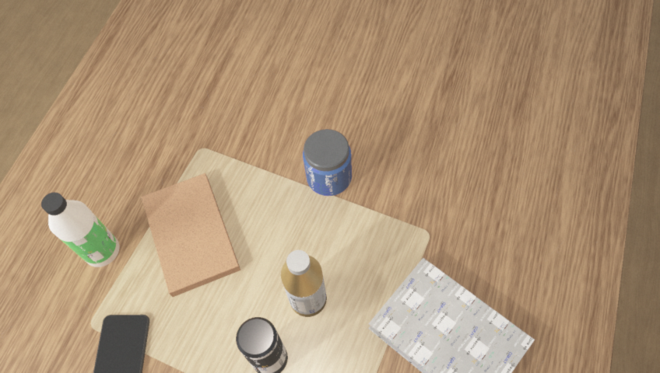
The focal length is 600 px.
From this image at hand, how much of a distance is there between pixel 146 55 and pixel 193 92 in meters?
0.139

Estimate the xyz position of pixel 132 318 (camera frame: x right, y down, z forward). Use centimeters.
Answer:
(-30.1, 20.1, 91.6)

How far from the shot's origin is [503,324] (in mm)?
866

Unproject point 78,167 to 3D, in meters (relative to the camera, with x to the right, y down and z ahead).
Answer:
(-0.444, -0.034, 1.060)

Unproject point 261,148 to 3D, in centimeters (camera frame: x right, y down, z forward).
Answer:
(-12.0, -6.8, 106.0)

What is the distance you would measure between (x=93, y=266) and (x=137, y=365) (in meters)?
0.188

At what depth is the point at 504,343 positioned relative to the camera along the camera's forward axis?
85.3 cm

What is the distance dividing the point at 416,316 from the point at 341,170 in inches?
9.79

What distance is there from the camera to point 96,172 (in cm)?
105.4

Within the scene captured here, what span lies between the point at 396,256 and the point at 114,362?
45.3cm

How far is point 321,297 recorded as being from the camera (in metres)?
0.869

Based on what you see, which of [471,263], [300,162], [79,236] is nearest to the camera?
[79,236]

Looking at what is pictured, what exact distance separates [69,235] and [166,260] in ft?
0.496

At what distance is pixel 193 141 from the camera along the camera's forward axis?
1.074m

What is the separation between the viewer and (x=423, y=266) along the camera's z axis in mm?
912

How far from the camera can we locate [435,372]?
83.9cm

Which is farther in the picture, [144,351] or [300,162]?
[300,162]

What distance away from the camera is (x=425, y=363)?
0.845m

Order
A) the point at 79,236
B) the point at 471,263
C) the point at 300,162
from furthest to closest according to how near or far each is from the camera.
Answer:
the point at 300,162
the point at 471,263
the point at 79,236

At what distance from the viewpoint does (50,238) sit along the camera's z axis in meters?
0.998

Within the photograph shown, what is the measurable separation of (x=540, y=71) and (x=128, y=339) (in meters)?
0.845

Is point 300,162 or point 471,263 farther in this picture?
point 300,162

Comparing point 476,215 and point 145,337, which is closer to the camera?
point 145,337
